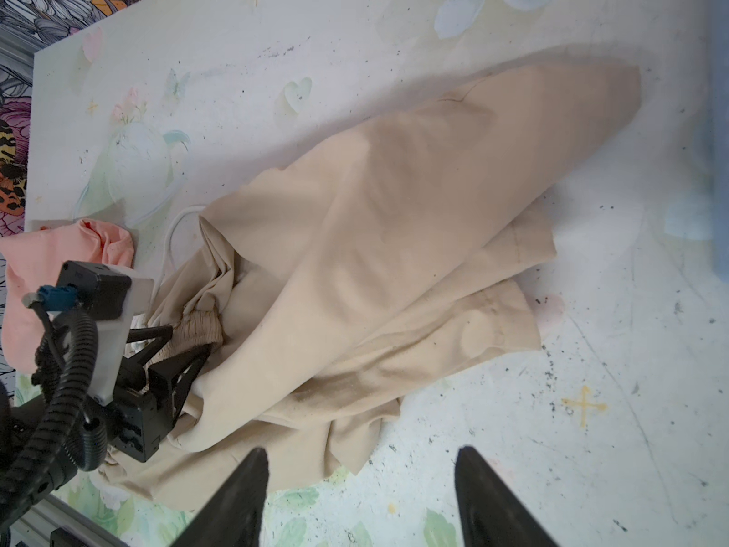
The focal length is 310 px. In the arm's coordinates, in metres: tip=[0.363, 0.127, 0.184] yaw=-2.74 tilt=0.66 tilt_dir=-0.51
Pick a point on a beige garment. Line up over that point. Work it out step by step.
Beige garment: at (350, 289)
Where the gripper would land: (437, 373)
Offset right in the image ≈ -0.046 m
Offset up in the image ≈ 0.052 m
Image right, in the arm's axes = (cos(yaw), sin(yaw)) = (cos(-2.74), sin(-2.74)) = (-0.920, -0.391)
Image up, in the arm's axes = (-sin(yaw), cos(yaw)) = (0.391, -0.920)
Move = offset right · image right + offset up · image up = -0.046 · (-0.920, -0.391) + 0.052 · (0.391, -0.920) = (0.063, -0.030) m
New position = tip + move = (0.363, 0.127) + (0.063, -0.030) = (0.426, 0.097) m
Length of the move = √(0.063² + (-0.030)²) = 0.070 m
Lined up already (within 0.02 m)? 0.070 ≥ 0.02, so no
